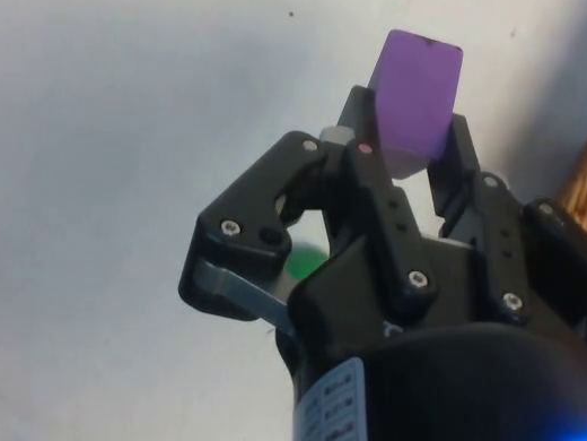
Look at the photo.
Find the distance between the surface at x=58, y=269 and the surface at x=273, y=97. ~0.189 metres
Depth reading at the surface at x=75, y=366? ~0.506 metres
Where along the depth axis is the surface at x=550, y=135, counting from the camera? ~0.388 metres
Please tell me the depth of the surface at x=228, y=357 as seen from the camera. ~0.497 metres
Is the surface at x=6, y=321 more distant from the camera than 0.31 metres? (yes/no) yes
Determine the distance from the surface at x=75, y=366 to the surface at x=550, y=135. ~0.361 metres
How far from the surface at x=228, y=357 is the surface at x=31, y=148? ~0.199 metres
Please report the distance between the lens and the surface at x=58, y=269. ~0.453 metres
